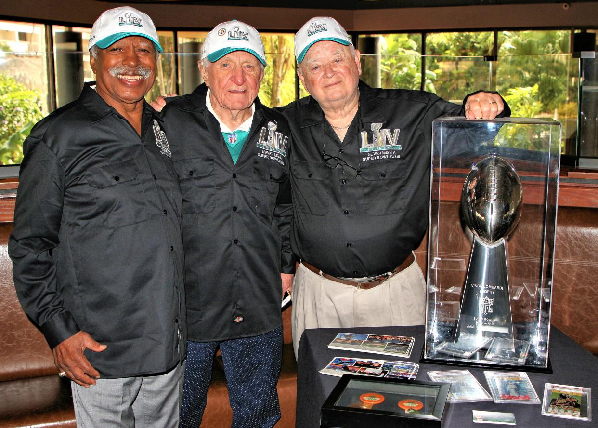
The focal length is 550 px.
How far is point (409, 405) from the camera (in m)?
1.169
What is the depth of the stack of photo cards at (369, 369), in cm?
145.7
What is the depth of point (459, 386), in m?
1.365
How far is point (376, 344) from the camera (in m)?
1.621
